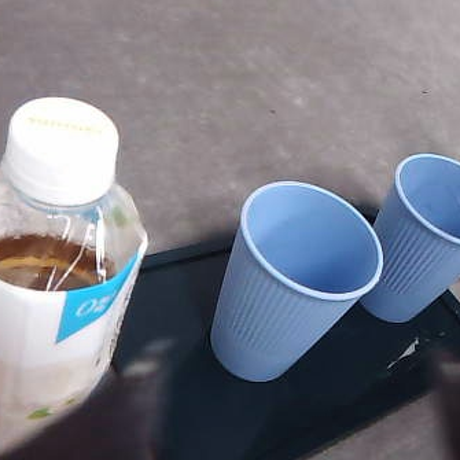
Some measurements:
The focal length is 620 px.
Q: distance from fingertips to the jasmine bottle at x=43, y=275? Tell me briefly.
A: 10.6 cm from the fingertips.
